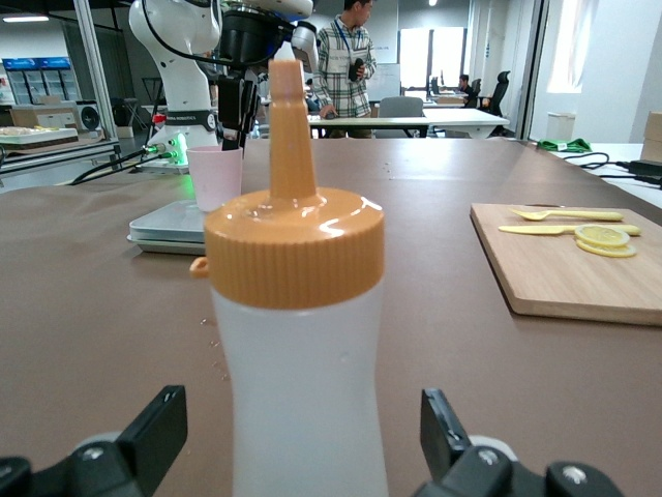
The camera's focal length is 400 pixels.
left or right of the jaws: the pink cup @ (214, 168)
Left
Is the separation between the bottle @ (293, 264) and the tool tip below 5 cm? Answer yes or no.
No
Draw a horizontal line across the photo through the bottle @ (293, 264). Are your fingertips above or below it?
Below
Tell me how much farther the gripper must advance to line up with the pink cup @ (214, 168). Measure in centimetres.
36.9 cm
